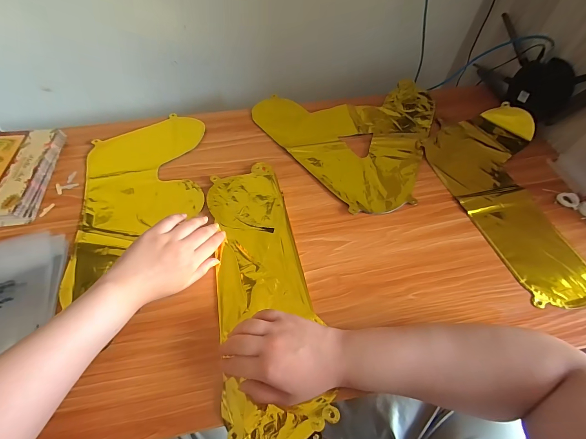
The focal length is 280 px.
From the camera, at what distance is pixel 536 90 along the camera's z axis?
550mm

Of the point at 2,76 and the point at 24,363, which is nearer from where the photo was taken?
the point at 24,363

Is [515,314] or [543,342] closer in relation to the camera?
[543,342]

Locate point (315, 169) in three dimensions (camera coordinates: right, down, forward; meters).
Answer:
(0.041, -0.092, 0.513)

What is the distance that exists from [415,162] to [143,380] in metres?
0.537

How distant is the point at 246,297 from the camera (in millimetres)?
385

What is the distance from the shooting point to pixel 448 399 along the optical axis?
28.5cm

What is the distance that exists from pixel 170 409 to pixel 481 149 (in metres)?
0.648

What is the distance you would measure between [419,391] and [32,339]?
1.258 ft

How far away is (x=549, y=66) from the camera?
1.724 ft

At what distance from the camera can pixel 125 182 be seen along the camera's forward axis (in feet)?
1.605

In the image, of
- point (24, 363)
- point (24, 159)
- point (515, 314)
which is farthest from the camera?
point (24, 159)

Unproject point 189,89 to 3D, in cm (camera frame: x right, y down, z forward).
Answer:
(-27.1, -34.0, 73.2)

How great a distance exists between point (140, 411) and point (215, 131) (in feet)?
1.542

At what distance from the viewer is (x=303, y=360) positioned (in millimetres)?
297

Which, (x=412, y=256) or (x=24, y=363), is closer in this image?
(x=24, y=363)

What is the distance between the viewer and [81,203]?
0.473 m

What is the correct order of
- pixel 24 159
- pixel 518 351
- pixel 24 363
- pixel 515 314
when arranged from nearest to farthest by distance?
1. pixel 24 363
2. pixel 518 351
3. pixel 515 314
4. pixel 24 159

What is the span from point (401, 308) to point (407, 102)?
46.5cm

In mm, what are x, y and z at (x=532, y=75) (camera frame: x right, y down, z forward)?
(475, -285, 553)

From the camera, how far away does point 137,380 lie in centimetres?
33.1

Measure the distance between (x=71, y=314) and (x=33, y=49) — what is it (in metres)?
0.690

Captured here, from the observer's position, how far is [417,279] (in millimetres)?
405
